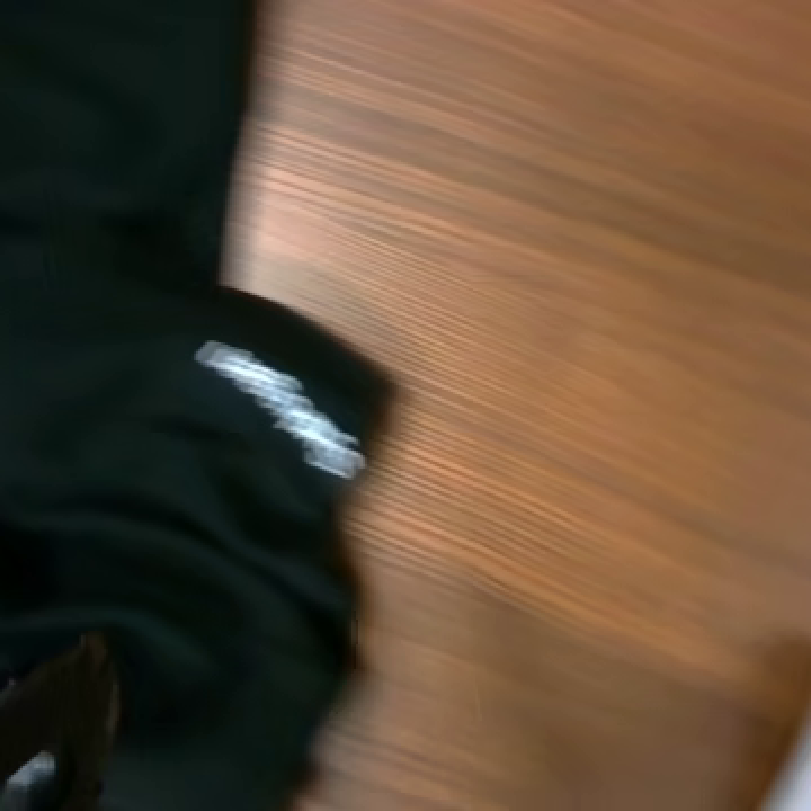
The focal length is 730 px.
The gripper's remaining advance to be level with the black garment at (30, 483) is 11.2 cm.
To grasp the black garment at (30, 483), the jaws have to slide left.
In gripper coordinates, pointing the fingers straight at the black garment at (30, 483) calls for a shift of 13.1 cm to the left and 4.3 cm down.
